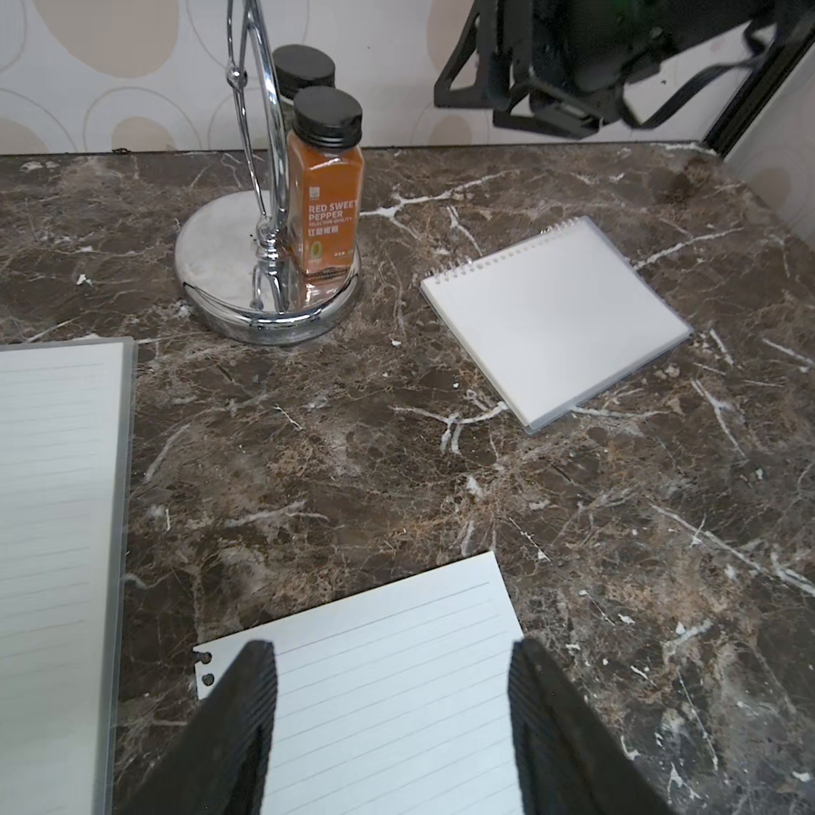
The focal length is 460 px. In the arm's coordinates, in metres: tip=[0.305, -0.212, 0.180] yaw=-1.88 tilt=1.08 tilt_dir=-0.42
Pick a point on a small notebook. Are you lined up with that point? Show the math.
Small notebook: pixel (550, 310)
Where the gripper would land if lowered straight down: (325, 710)
Gap right in the picture: about 0.175 m
Gap up in the picture: about 0.281 m
Picture right, in the arm's axes = (cos(yaw), sin(yaw)) = (cos(-1.88), sin(-1.88)) = (-0.304, -0.953)
Picture up, in the arm's axes = (-sin(yaw), cos(yaw)) = (0.953, -0.304)
Move = gap right * picture right + gap up * picture up = 0.175 * (-0.304, -0.953) + 0.281 * (0.953, -0.304) = (0.215, -0.252) m
Goal = tip + move = (0.305, -0.212) + (0.215, -0.252) = (0.520, -0.464) m
Distance to move = sqrt(0.215^2 + (-0.252)^2) = 0.331 m
Lined up (within 0.02 m)? 0.331 >= 0.02, so no
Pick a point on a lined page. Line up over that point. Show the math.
Lined page: pixel (391, 737)
Where the gripper would land if lowered straight down: (325, 710)
Gap right in the picture: about 0.034 m
Gap up in the picture: about -0.011 m
Picture right, in the arm's axes = (cos(yaw), sin(yaw)) = (cos(-1.88), sin(-1.88)) = (-0.304, -0.953)
Picture up, in the arm's axes = (-sin(yaw), cos(yaw)) = (0.953, -0.304)
Move = gap right * picture right + gap up * picture up = 0.034 * (-0.304, -0.953) + (-0.011) * (0.953, -0.304) = (-0.021, -0.029) m
Goal = tip + move = (0.305, -0.212) + (-0.021, -0.029) = (0.284, -0.241) m
Distance to move = sqrt((-0.021)^2 + (-0.029)^2) = 0.036 m
Lined up to begin with (within 0.02 m)? 0.036 >= 0.02, so no
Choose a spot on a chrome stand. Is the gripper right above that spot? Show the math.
Chrome stand: pixel (246, 286)
Where the gripper would land if lowered straight down: (325, 710)
Gap right in the picture: about -0.077 m
Gap up in the picture: about 0.244 m
Picture right, in the arm's axes = (cos(yaw), sin(yaw)) = (cos(-1.88), sin(-1.88)) = (-0.304, -0.953)
Picture up, in the arm's axes = (-sin(yaw), cos(yaw)) = (0.953, -0.304)
Move = gap right * picture right + gap up * picture up = -0.077 * (-0.304, -0.953) + 0.244 * (0.953, -0.304) = (0.256, -0.001) m
Goal = tip + move = (0.305, -0.212) + (0.256, -0.001) = (0.561, -0.213) m
Distance to move = sqrt(0.256^2 + (-0.001)^2) = 0.256 m
Lined up (within 0.02 m)? 0.256 >= 0.02, so no
